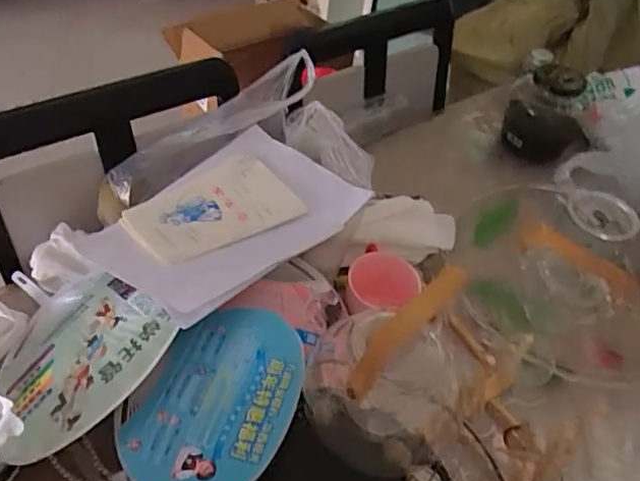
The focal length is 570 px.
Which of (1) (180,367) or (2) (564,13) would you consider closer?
(1) (180,367)

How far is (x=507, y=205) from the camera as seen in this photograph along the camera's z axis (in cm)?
91.1

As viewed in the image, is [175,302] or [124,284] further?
[124,284]

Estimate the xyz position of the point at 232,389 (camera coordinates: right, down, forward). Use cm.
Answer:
(-8.0, 13.4, 51.9)

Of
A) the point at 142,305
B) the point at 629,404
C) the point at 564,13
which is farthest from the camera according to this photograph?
the point at 564,13

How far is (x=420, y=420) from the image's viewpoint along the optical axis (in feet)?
1.763

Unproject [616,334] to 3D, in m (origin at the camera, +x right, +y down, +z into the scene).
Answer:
(0.395, 0.125, 0.791)

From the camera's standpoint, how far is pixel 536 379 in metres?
0.667

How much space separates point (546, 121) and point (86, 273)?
2.565ft

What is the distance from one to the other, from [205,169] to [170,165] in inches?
1.88

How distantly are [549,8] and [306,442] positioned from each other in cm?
118.6

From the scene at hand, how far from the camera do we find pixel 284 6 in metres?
1.385

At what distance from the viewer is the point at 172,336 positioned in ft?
1.721

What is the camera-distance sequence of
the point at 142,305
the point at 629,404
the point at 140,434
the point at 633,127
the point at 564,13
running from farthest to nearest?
the point at 564,13, the point at 633,127, the point at 629,404, the point at 142,305, the point at 140,434

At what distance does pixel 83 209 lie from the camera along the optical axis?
81.4 centimetres

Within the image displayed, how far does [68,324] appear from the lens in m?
0.594

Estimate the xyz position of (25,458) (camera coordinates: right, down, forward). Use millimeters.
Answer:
(-251, 185, 487)

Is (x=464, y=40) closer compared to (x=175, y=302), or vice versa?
(x=175, y=302)

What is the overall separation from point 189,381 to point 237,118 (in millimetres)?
369

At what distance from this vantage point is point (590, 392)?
0.664 m

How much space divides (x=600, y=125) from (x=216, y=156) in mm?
665

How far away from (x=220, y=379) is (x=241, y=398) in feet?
0.111

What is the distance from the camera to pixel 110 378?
52.0 centimetres
